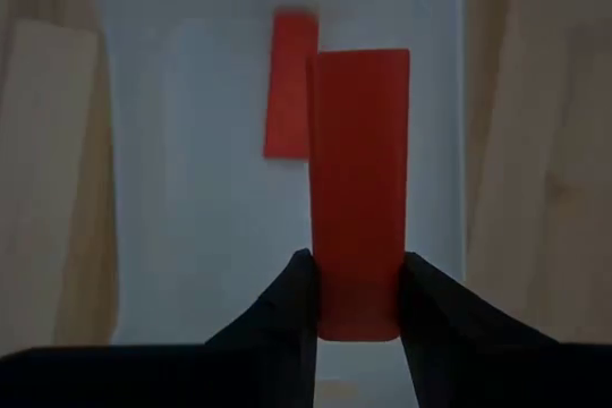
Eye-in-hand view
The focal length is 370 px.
[INFO] width of the red block at (358, 78) (inches): 0.9
[INFO] the red block at (358, 78) real-world length (inches): 2.9
